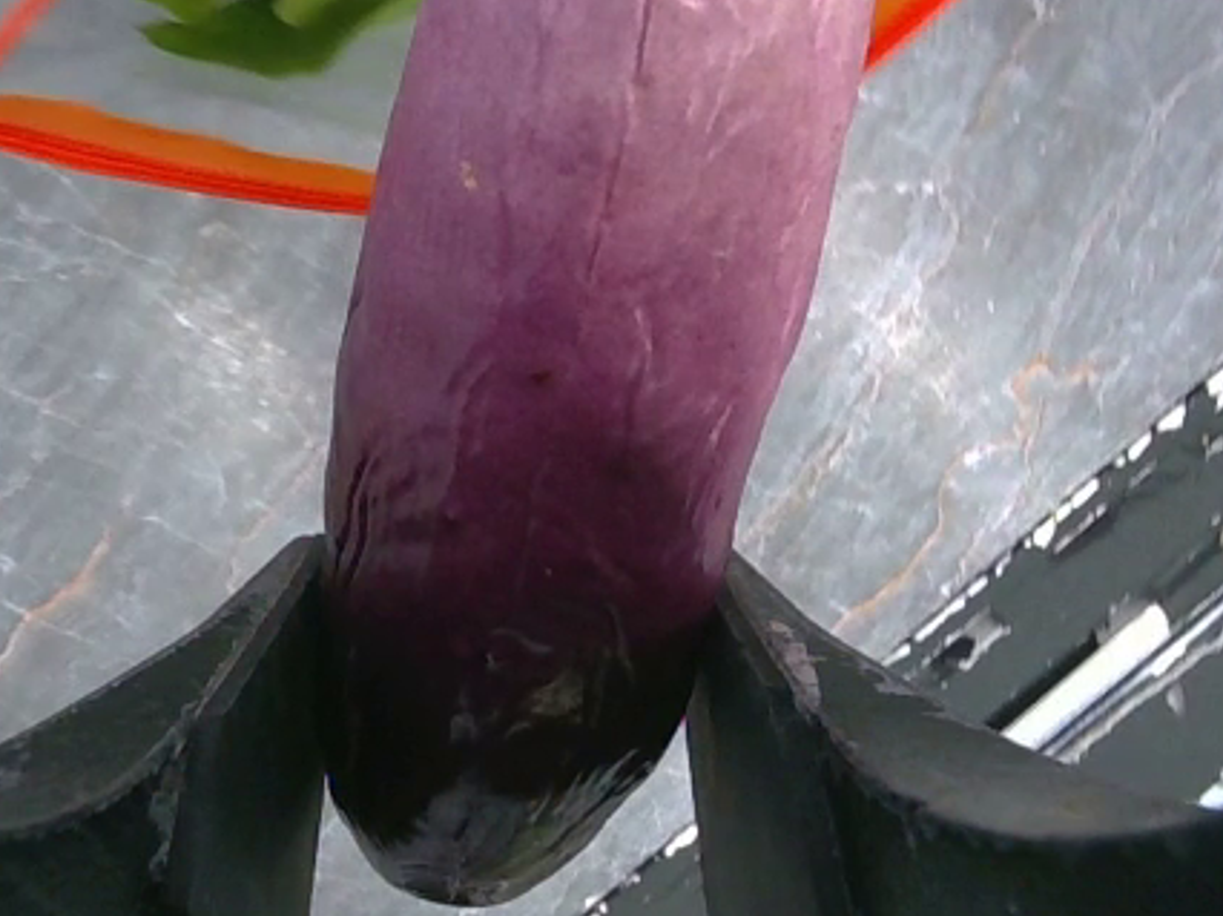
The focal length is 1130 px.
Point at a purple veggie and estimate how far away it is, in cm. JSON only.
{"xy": [627, 104], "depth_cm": 9.1}
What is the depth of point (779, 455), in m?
0.31
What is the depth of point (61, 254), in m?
0.27
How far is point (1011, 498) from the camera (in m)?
0.32
